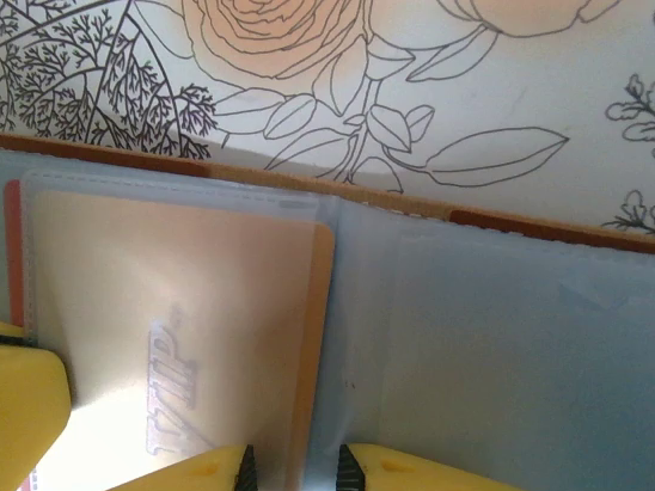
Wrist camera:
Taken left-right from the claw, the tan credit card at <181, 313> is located 0.022m left.
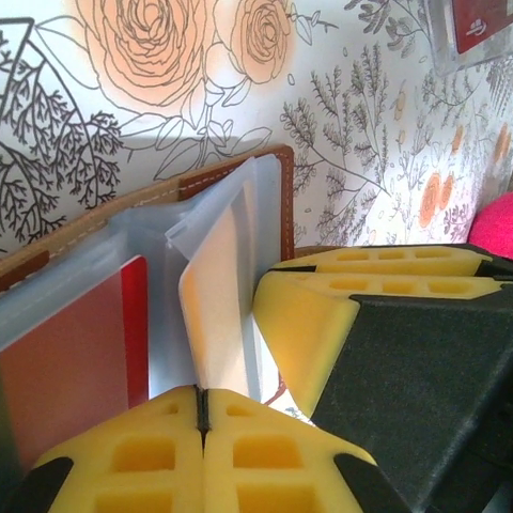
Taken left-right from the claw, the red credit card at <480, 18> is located 0.139m right.
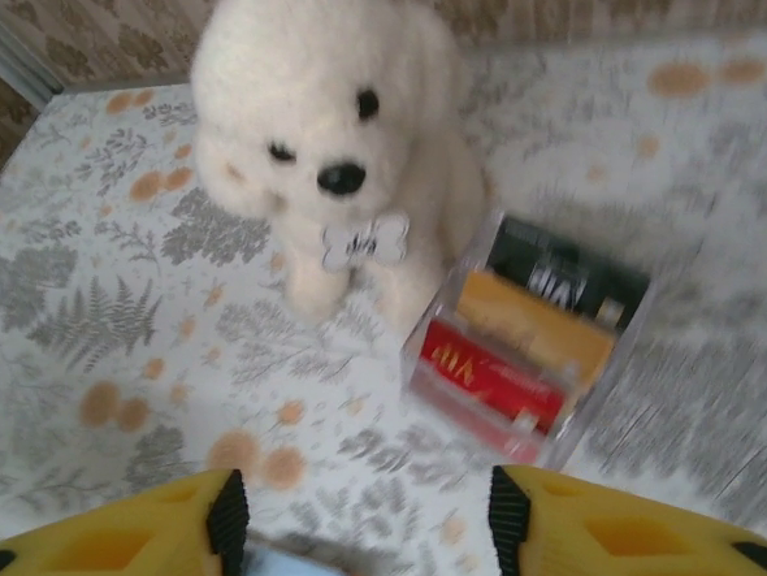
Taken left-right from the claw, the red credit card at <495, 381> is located 0.075m right.
